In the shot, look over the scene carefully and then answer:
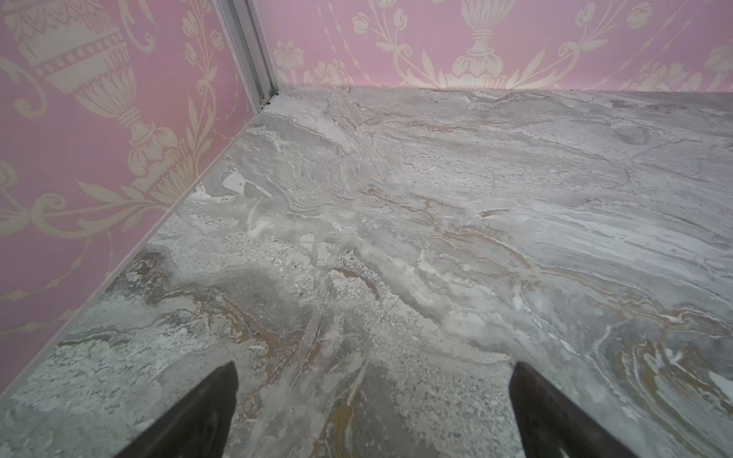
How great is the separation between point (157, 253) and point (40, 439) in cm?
11.1

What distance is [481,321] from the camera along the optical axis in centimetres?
16.8

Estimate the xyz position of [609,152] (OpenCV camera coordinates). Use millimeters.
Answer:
(226, -67, 254)

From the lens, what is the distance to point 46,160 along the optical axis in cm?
22.1

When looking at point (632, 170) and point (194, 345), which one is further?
point (632, 170)

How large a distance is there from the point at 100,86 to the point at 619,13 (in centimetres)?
53.3

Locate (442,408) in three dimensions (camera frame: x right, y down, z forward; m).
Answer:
(0.038, 0.084, 0.143)

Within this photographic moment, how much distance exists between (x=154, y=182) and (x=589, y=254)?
1.328 ft

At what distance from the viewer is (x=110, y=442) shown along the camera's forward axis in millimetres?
149

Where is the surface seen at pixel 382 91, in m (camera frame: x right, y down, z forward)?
(0.022, -0.173, 0.372)

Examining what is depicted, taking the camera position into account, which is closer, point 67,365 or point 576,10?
point 67,365

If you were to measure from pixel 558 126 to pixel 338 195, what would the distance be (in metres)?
0.239

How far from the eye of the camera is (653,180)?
226mm

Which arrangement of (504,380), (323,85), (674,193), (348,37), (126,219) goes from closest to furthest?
(504,380), (674,193), (126,219), (348,37), (323,85)

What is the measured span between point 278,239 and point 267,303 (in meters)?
0.051

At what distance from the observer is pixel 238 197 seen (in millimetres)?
261

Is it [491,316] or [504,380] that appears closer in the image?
[504,380]

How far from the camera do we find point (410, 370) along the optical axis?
155 millimetres

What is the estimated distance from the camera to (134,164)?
0.285 m

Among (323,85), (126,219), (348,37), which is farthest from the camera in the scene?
(323,85)

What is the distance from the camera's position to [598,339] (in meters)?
0.155

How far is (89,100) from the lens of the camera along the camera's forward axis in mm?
242

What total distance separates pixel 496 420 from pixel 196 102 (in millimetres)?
415
